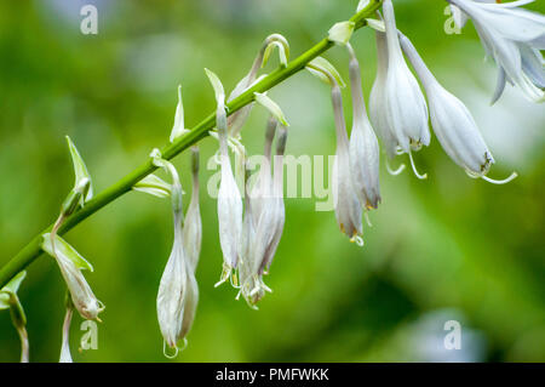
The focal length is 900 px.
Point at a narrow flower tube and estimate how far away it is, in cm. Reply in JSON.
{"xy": [225, 191], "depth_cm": 21.5}
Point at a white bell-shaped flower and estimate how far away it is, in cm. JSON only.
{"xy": [362, 142], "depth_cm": 21.2}
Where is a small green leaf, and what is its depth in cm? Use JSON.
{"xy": [80, 172], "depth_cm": 22.6}
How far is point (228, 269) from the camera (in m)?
0.214
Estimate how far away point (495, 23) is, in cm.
20.1
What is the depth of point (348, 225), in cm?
21.6
